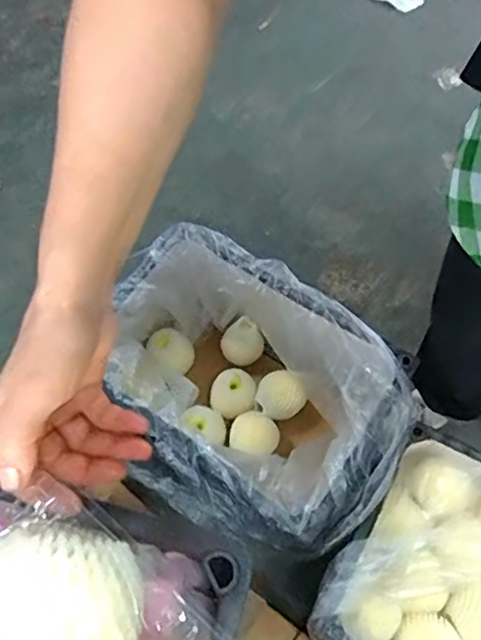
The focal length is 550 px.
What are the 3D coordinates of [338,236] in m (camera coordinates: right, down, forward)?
(0.238, -0.200, 1.341)

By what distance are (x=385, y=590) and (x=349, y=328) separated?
1.311 ft

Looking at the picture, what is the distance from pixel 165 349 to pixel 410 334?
0.555 metres

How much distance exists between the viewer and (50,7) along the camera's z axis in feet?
5.643

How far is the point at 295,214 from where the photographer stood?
1375 mm

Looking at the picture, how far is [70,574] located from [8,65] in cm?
168.5

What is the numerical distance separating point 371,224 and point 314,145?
0.282 meters

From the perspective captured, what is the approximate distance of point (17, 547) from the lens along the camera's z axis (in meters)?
0.250

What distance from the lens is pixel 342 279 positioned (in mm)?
1274

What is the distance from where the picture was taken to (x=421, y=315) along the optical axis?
1242 mm

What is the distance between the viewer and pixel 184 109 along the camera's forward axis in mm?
332

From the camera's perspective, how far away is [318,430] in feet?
3.531

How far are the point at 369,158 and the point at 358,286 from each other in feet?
1.389

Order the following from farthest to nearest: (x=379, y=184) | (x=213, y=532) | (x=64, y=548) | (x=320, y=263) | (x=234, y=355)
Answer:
(x=379, y=184) → (x=320, y=263) → (x=234, y=355) → (x=213, y=532) → (x=64, y=548)

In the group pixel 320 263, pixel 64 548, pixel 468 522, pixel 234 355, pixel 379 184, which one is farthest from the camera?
pixel 379 184

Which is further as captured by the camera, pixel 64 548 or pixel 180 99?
pixel 180 99

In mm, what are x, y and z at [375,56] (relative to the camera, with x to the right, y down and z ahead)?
(391, -759, 1625)

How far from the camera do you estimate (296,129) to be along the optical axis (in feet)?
4.825

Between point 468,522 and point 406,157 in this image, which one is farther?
point 406,157

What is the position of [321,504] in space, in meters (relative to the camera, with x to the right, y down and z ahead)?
(0.118, 0.270, 0.792)

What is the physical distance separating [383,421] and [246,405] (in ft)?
0.961

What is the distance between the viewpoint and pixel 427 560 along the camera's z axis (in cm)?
75.2

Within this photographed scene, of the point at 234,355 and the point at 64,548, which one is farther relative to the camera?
the point at 234,355
